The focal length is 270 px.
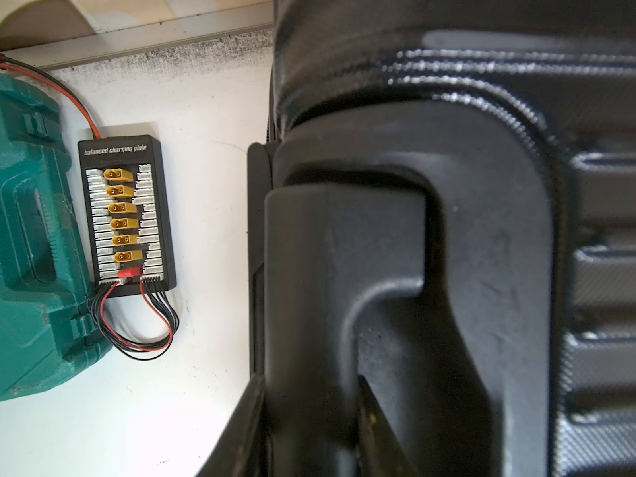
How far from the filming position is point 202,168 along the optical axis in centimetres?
26.1

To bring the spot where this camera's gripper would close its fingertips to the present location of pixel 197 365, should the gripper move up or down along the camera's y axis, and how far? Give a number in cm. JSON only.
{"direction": "down", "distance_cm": 7.1}

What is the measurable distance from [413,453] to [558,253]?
2.77 inches

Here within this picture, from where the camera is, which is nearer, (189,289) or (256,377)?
(256,377)

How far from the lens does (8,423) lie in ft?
0.822

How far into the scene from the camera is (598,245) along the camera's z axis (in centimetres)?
7.1

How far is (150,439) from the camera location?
10.43 inches

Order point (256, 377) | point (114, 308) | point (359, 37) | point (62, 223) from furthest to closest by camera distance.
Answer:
point (114, 308)
point (62, 223)
point (256, 377)
point (359, 37)

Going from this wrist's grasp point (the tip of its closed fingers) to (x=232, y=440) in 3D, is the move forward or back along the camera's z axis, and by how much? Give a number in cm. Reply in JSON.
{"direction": "back", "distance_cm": 3.1}

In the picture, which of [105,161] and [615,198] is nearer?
[615,198]

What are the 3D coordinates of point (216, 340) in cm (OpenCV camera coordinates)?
(-10.4, 9.7, 26.8)

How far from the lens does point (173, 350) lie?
26.4cm

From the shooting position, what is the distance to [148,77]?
254mm

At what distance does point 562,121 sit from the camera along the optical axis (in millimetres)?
65

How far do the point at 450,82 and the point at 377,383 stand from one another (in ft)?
0.276

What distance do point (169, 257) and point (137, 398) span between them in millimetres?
139

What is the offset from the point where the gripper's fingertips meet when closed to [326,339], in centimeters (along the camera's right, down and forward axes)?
(0.5, -2.7, -3.1)

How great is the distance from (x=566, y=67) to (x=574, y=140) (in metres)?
0.016

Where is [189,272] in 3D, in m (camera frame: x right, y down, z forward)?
(-0.129, 0.032, 0.263)

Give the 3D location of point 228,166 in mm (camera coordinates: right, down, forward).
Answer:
(-90, -67, 264)

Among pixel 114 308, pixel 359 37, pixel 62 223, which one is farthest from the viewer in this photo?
pixel 114 308

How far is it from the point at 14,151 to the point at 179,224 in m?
0.126

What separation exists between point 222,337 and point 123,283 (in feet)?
0.340

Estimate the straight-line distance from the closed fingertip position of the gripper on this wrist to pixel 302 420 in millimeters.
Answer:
30

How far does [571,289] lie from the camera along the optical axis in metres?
0.072

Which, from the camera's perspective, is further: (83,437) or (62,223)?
(83,437)

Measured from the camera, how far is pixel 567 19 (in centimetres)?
6.1
